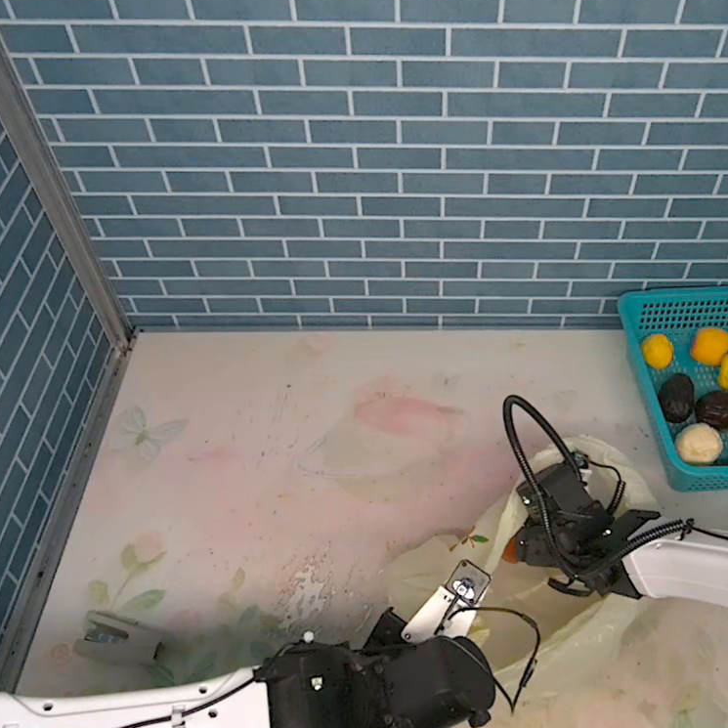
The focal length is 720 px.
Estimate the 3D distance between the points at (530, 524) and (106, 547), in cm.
57.8
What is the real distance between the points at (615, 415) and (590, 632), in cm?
47.6
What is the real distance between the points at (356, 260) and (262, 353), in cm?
22.9
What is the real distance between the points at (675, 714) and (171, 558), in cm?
66.8
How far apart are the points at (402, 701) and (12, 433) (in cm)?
71.4
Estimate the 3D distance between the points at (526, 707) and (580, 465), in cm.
29.3
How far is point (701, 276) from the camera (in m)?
1.188
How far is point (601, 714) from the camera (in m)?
0.846
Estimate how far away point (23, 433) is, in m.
0.994
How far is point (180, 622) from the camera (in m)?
0.909
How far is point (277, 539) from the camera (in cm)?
99.0
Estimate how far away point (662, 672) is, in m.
0.874
